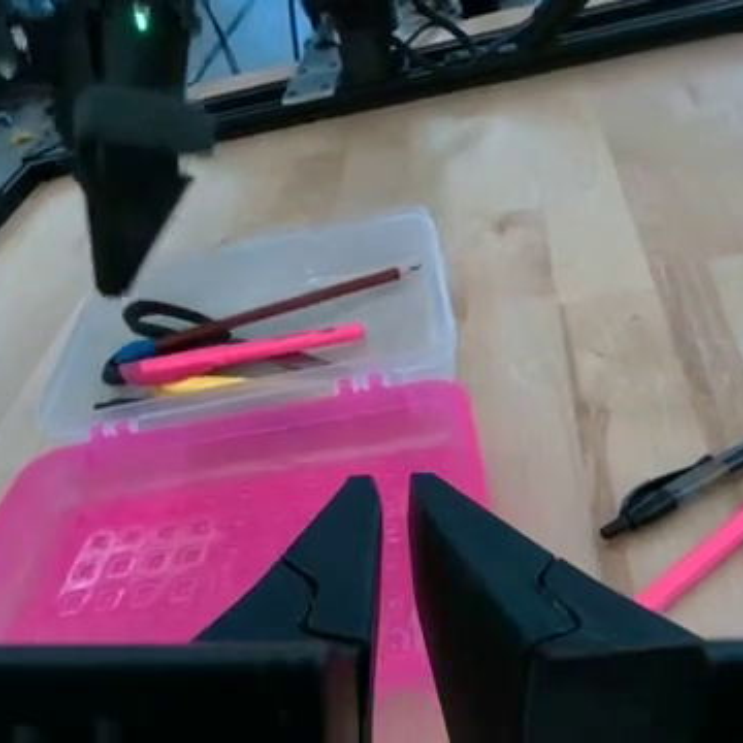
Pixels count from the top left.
Query: Scanning sideways across the image, starting from which edge, left or right, would the pink pen near <242, 358> turn up later?
A: right
B: left
Result: A
Query: To blur out the pink pen near <242, 358> for privacy, which half of the image should I blur, left or right?
A: left
B: right
Result: A
